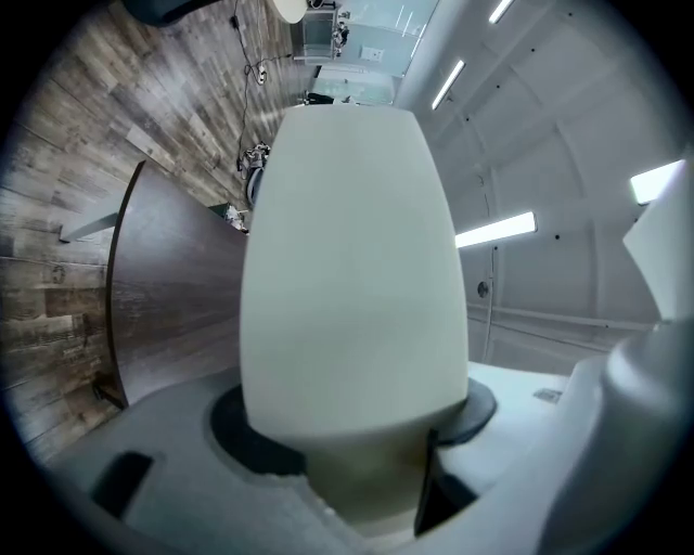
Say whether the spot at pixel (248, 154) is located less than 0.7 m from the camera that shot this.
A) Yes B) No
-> B) No
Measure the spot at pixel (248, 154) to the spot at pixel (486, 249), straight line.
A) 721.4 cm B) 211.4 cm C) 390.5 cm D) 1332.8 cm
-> C) 390.5 cm
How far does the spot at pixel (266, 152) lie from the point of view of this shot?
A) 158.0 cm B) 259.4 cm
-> A) 158.0 cm
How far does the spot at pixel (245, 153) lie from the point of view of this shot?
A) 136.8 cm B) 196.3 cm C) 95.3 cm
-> A) 136.8 cm
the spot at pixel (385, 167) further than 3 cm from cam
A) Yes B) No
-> A) Yes
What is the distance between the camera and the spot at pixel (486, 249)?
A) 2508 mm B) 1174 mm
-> A) 2508 mm
